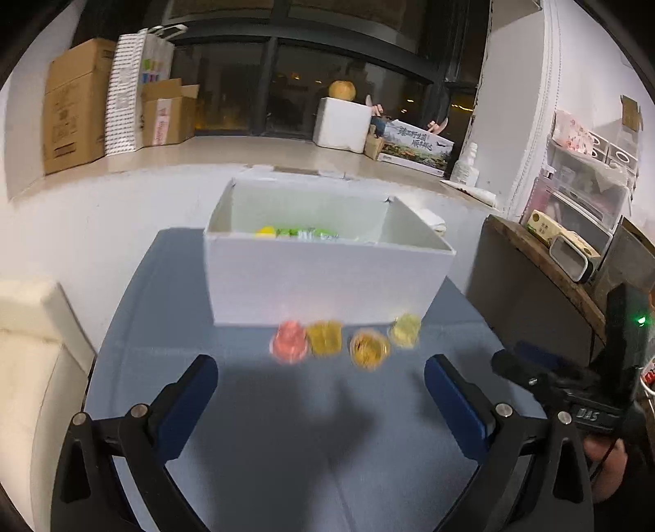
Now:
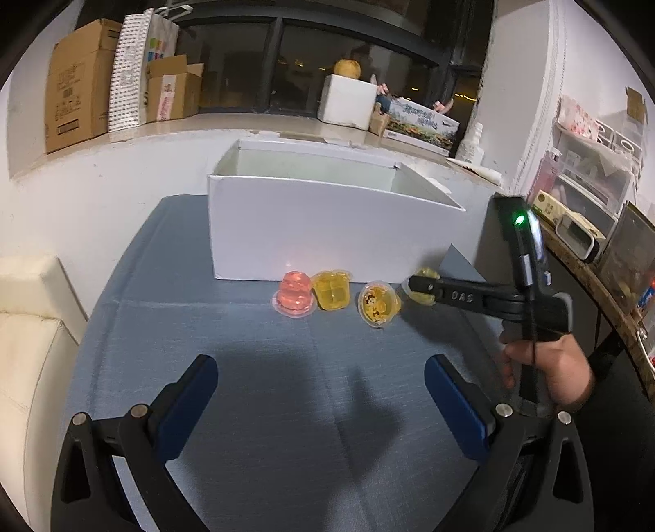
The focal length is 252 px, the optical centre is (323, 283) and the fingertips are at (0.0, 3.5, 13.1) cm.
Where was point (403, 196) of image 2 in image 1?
[393, 247]
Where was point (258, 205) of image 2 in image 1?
[253, 263]
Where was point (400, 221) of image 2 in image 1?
[391, 272]
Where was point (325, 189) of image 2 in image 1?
[316, 247]
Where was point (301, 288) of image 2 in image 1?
[295, 337]
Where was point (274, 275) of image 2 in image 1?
[270, 320]
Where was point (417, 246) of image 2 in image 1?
[408, 292]
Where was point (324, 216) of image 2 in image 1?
[316, 271]
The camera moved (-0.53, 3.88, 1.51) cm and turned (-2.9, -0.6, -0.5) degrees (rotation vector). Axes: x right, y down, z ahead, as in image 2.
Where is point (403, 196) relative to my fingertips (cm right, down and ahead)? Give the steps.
Same point in image 1: (393, 247)
Lens distortion: too large to triangulate
Depth ≈ 23.5 cm
Right of the camera ≈ 8.1 cm
Down from the camera ≈ -8.8 cm
From the fingertips = (right, down, depth) − fingertips = (8.1, -8.8, 23.5) − (0.0, 3.5, 13.1) = (8.1, -12.3, 10.4) cm
If I closed now, would that point be between the fingertips? no
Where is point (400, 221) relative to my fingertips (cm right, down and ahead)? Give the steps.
Same point in image 1: (391, 272)
Lens distortion: too large to triangulate
Depth ≈ 25.5 cm
Right of the camera ≈ 8.3 cm
Down from the camera ≈ -6.6 cm
From the fingertips = (right, down, depth) − fingertips = (8.3, -6.6, 25.5) − (0.0, 3.5, 13.1) = (8.3, -10.1, 12.4) cm
If I closed now, would that point be between the fingertips? no
